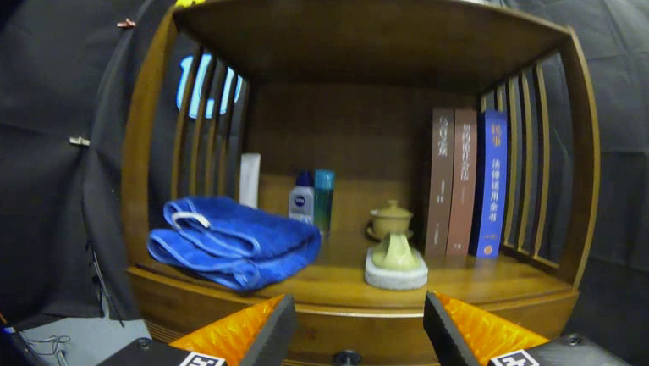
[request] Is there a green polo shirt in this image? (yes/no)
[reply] no
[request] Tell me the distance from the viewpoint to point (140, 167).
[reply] 11.2 in
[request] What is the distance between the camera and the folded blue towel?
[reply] 11.6 in
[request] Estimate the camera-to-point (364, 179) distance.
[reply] 22.7 in
